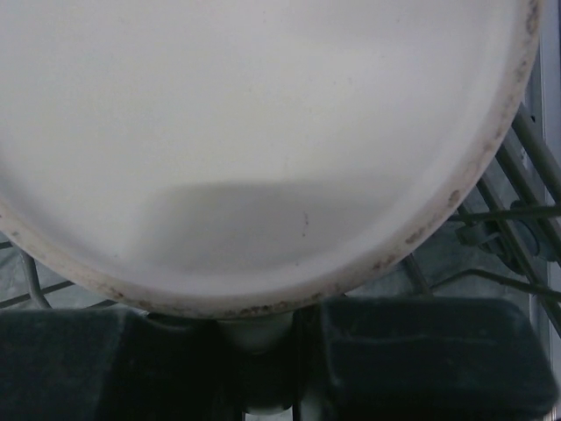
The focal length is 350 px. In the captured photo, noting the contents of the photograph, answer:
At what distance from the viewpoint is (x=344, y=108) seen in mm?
65

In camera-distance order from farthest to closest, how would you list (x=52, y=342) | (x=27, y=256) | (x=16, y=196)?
(x=27, y=256), (x=16, y=196), (x=52, y=342)

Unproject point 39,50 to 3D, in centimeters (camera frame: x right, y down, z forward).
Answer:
(-4.8, -3.0, 6.6)

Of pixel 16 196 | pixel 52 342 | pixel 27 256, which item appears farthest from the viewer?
pixel 27 256

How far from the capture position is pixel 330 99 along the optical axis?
0.214 ft

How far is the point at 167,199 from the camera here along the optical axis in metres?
0.066

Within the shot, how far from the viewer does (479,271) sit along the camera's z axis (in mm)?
174

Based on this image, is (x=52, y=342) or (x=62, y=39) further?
(x=62, y=39)

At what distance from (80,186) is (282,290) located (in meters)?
0.043

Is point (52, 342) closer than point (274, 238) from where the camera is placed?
Yes

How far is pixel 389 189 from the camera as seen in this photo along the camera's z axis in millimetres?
64

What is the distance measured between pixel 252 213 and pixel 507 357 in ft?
0.146

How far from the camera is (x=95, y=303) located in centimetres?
19.5

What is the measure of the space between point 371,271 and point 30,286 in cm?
21.5

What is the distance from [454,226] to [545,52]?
0.399 ft

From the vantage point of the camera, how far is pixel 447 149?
6.5 cm

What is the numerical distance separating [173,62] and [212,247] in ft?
0.120

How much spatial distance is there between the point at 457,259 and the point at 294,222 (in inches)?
5.60

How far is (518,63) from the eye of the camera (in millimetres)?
64

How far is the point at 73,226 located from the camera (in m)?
0.064

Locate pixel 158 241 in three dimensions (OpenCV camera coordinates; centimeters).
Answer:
(-2.4, 0.6, 6.5)

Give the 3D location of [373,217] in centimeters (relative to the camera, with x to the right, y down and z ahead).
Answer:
(1.6, 0.2, 6.4)
